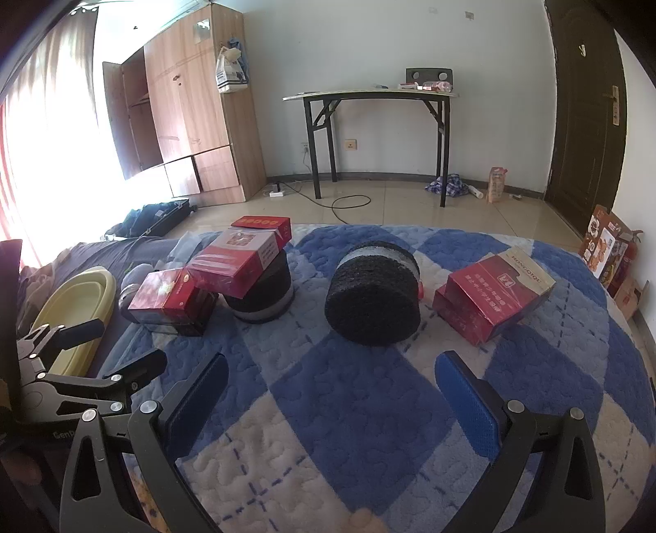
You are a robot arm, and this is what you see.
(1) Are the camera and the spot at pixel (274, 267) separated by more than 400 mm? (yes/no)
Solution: No.
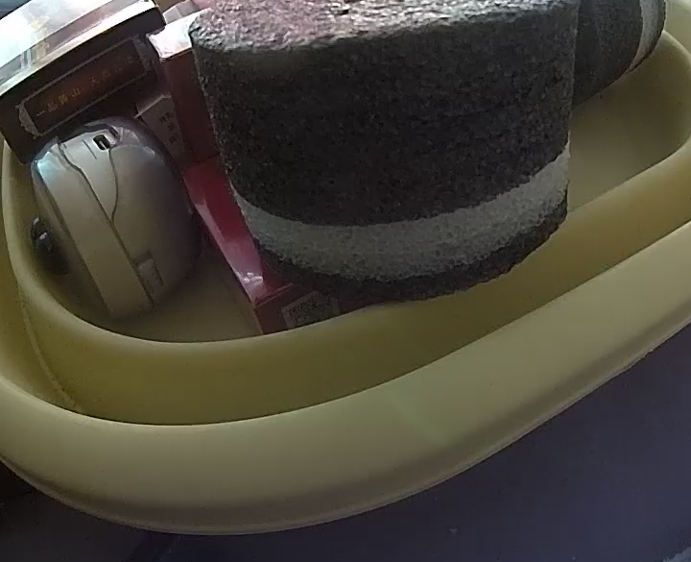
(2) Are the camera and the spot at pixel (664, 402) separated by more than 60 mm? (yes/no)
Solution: Yes.
